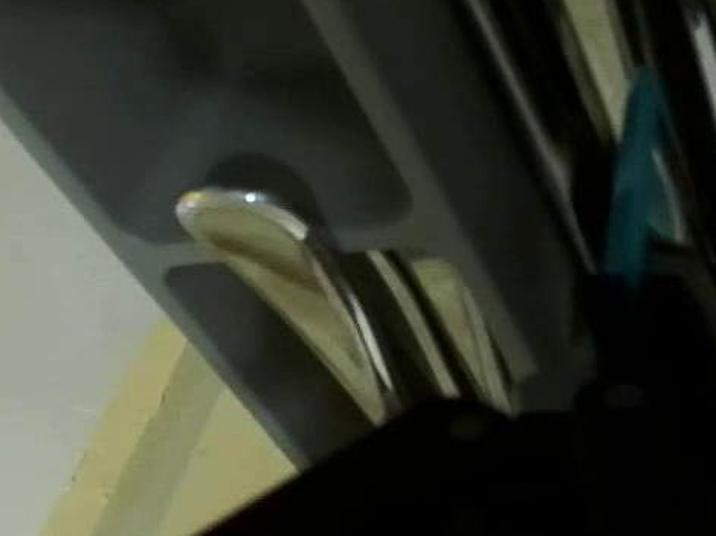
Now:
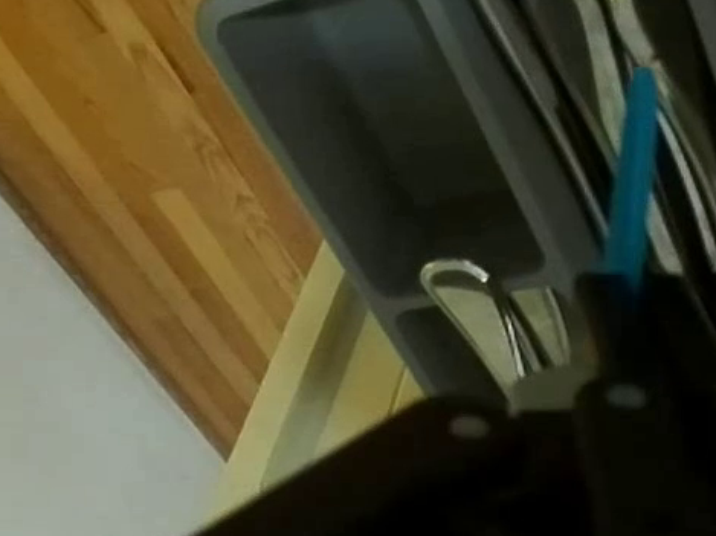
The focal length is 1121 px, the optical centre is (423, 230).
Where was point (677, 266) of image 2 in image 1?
[678, 228]
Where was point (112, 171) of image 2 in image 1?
hidden
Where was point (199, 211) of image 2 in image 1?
hidden
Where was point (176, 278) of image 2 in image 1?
hidden
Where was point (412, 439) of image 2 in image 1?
on the gripper
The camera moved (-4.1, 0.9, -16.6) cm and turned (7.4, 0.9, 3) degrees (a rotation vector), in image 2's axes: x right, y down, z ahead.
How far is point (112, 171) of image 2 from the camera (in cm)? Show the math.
Same point in image 1: hidden, so can't triangulate
Estimated depth ≈ 168.8 cm
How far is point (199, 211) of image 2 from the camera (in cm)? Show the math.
Same point in image 1: hidden, so can't triangulate
Estimated depth ≈ 170.3 cm
